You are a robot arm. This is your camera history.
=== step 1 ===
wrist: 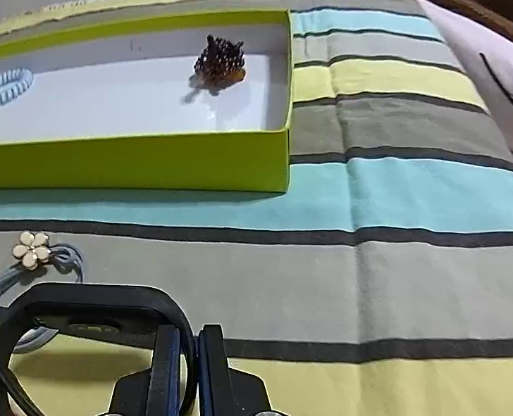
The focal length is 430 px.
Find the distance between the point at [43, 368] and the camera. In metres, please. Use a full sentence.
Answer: From where the picture was taken, the point at [43, 368] is about 0.141 metres away.
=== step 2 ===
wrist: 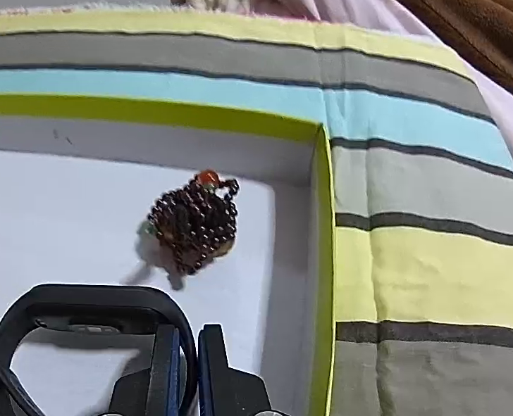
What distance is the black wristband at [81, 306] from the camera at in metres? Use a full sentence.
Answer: Seen from the camera, the black wristband at [81, 306] lies at a depth of 0.116 metres.
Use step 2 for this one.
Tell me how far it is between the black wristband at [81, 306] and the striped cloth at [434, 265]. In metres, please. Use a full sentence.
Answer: The striped cloth at [434, 265] lies at a distance from the black wristband at [81, 306] of about 0.132 metres.
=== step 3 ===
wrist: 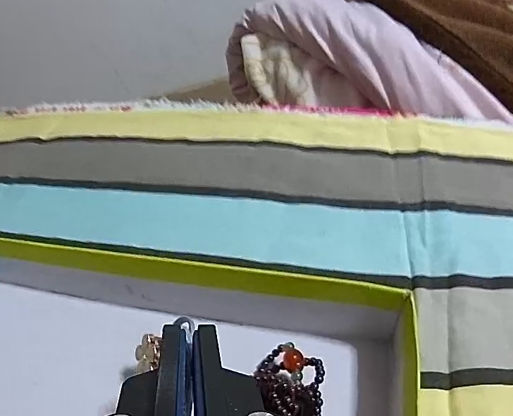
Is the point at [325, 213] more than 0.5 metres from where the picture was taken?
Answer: no
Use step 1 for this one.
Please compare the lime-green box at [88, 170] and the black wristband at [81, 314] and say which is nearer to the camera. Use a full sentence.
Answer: Of the black wristband at [81, 314] and the lime-green box at [88, 170], the one nearer the lens is the black wristband.
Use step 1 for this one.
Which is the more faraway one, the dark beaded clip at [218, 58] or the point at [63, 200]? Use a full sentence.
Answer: Between the dark beaded clip at [218, 58] and the point at [63, 200], the one lying at greater depth is the dark beaded clip at [218, 58].
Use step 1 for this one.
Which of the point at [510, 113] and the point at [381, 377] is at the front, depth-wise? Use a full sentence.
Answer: Between the point at [510, 113] and the point at [381, 377], the one more in the foreground is the point at [381, 377].
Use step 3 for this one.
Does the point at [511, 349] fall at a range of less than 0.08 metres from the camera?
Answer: no
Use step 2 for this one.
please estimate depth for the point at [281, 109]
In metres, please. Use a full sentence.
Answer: The point at [281, 109] lies at roughly 0.233 metres from the camera.
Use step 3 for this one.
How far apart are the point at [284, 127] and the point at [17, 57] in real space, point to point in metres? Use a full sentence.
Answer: As the crow flies, the point at [284, 127] to the point at [17, 57] is 1.071 metres.
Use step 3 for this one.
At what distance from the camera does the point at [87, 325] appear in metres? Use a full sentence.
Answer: Along the camera's viewing axis, the point at [87, 325] is 0.187 metres out.
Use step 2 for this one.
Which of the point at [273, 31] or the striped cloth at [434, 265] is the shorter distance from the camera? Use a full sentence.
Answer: From the camera's viewpoint, the closer of the point at [273, 31] and the striped cloth at [434, 265] is the striped cloth at [434, 265].
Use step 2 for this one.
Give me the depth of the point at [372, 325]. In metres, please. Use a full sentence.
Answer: The z-distance from the camera to the point at [372, 325] is 0.148 metres.
